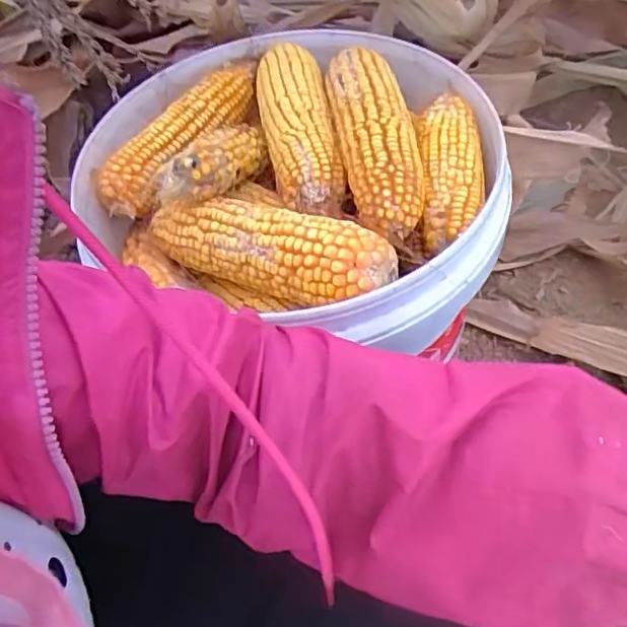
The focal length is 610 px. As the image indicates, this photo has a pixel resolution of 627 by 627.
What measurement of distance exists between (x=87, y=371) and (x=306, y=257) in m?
0.15

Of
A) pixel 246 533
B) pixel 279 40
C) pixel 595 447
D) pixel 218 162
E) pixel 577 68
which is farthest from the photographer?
pixel 577 68

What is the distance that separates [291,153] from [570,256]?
57.3cm

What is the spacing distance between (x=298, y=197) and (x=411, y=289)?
0.382ft

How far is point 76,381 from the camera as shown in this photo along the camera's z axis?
0.24 metres

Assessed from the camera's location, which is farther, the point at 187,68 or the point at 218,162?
the point at 187,68

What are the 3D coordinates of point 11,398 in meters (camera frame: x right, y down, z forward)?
(-0.105, 0.030, 0.212)

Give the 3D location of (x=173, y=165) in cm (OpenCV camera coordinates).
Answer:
(-8.9, -9.4, 38.9)

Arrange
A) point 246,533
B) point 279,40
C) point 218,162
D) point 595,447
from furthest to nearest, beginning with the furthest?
point 279,40 > point 218,162 > point 246,533 > point 595,447

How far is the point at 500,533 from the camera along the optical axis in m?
0.23

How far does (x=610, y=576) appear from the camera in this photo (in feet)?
0.71

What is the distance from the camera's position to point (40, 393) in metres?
0.22

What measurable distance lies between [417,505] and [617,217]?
0.79 metres

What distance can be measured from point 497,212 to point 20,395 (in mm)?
294

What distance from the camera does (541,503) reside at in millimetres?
220

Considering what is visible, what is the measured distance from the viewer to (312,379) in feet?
0.91

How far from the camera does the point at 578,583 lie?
0.730ft

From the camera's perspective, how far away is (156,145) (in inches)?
17.86

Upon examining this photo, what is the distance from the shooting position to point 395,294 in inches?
13.53

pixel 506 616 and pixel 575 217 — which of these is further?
pixel 575 217

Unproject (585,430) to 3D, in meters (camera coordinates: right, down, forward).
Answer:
(0.103, 0.044, 0.230)

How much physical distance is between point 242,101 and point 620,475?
1.333 ft

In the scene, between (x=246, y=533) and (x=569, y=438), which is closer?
(x=569, y=438)
